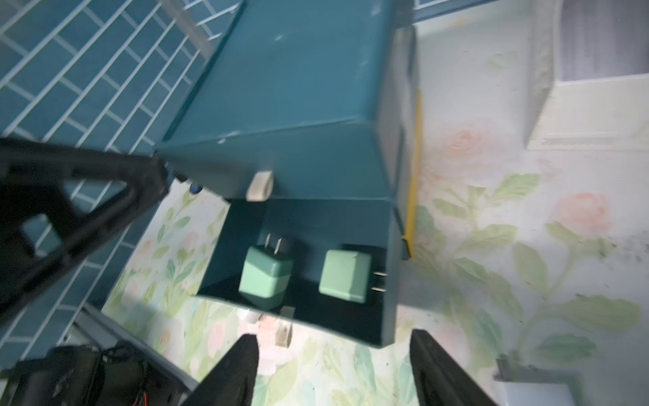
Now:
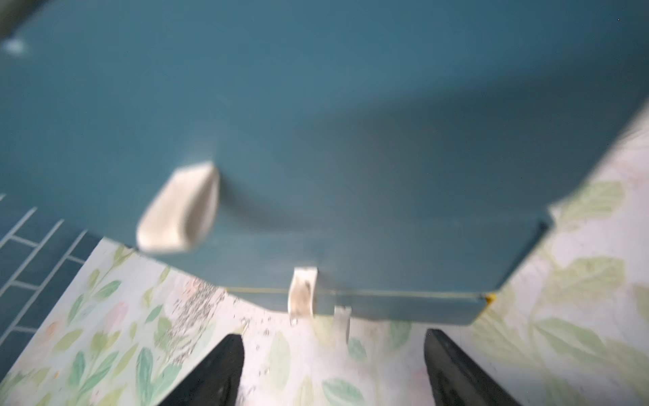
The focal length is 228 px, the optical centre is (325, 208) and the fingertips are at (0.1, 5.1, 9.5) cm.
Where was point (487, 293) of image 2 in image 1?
[403, 236]
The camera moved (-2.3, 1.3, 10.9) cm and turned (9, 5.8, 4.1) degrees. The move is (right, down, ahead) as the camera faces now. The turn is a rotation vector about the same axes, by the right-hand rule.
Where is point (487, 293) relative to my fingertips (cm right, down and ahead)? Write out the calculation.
In image 1: (403, 236)
Lens distortion: small
With the camera's turn undone = (403, 236) rotated by (-9, -5.8, -4.1) degrees = (383, 267)
Shift in x = 383 - 487 = -104 px
Pixels from centre = 383 - 325 = 58 px
Depth = (focal length · move right - pixels from centre · move ahead) / shift = (228 · (-2.3) - 58 · 10.9) / (-104) = (-524.4 - 632.2) / (-104) = -1156.6 / (-104) = 11.1 cm
Right of the camera ≈ 7.9 cm
Down from the camera ≈ 3.9 cm
From the fingertips = (right, down, depth) - fingertips = (7.9, 3.9, 11.1) - (0.1, 5.1, 9.5) = (7.8, -1.2, 1.6) cm
Between the fingers? no
